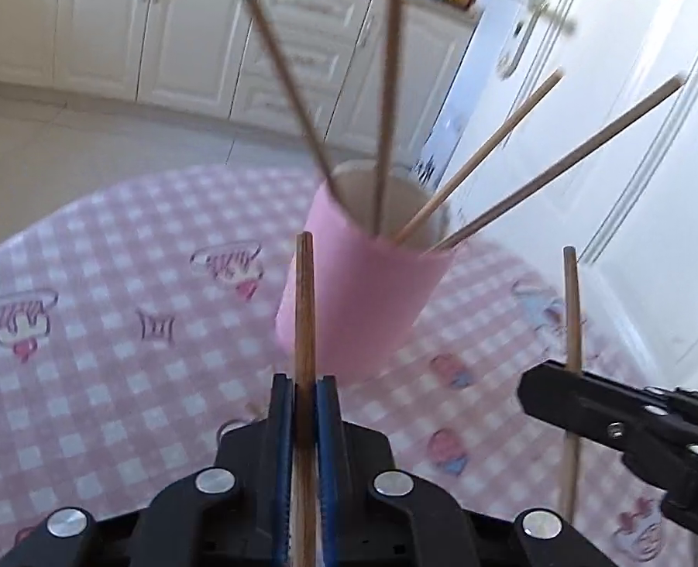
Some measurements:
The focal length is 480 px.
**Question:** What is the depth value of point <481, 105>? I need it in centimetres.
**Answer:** approximately 86.8 centimeters

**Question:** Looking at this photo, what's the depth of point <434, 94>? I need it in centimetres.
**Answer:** approximately 177.1 centimeters

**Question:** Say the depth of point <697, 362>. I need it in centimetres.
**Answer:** approximately 42.2 centimeters

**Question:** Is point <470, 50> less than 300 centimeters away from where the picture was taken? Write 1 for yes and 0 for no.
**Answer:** 1

